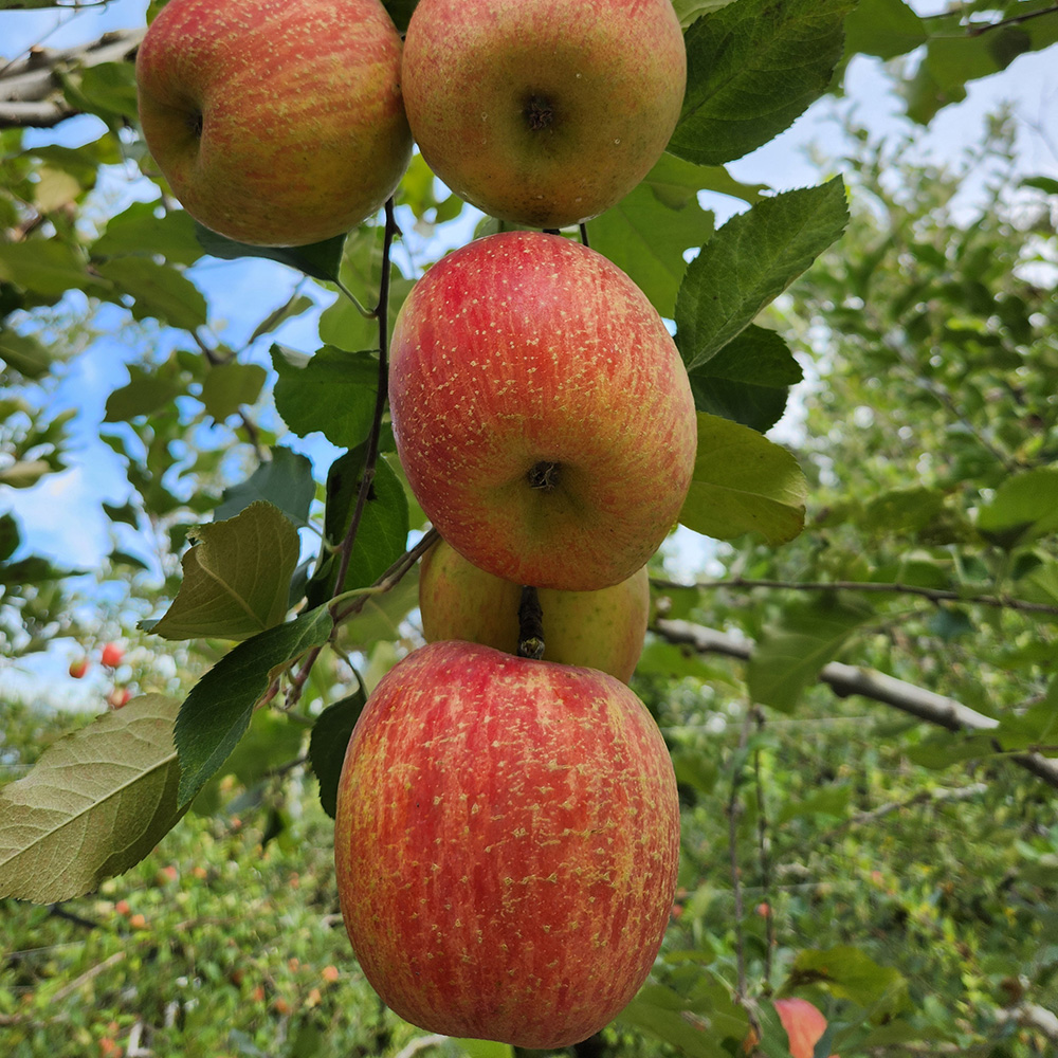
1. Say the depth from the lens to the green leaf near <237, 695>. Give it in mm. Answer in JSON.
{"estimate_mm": 273}
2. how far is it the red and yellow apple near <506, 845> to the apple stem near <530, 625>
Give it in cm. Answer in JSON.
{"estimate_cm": 6.7}
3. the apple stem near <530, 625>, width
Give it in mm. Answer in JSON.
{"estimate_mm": 6}
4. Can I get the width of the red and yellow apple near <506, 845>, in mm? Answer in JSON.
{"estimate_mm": 74}
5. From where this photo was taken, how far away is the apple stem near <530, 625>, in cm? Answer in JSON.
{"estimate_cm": 30.9}
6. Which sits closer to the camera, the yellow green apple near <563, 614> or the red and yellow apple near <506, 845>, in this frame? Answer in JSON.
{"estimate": "red and yellow apple"}
